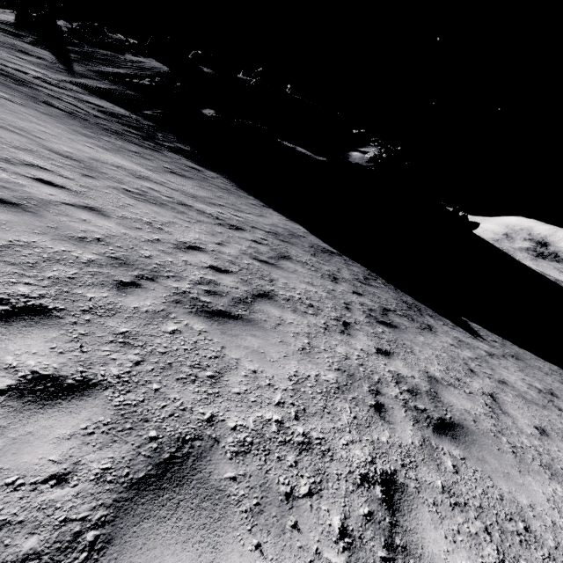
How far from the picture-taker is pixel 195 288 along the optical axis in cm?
493

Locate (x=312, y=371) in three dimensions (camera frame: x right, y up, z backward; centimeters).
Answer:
(47, -137, -428)

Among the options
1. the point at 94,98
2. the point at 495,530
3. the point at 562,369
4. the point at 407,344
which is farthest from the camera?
the point at 94,98

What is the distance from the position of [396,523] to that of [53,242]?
5474 millimetres

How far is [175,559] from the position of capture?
1.68m

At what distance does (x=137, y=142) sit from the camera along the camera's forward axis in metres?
15.7

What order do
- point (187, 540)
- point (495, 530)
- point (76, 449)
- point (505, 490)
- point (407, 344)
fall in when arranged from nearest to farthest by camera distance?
1. point (187, 540)
2. point (76, 449)
3. point (495, 530)
4. point (505, 490)
5. point (407, 344)

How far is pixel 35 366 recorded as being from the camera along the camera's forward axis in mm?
2363

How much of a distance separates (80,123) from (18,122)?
16.4 feet

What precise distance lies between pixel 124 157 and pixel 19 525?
13940 millimetres

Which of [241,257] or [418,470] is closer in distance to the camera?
[418,470]

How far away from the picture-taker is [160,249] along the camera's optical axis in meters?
5.74

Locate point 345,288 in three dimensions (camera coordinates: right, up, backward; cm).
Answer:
(229, -27, -1012)

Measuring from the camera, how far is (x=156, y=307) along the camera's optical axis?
3908mm

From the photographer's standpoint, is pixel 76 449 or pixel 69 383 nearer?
pixel 76 449

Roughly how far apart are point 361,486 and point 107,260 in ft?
14.9

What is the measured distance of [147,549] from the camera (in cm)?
167

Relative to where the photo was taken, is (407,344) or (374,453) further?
(407,344)

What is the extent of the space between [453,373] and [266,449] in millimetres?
6581

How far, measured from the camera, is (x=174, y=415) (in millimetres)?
2549

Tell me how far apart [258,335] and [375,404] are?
2.06m

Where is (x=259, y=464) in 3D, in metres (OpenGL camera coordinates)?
(-0.20, -1.63, -2.49)

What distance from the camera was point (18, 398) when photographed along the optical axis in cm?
209
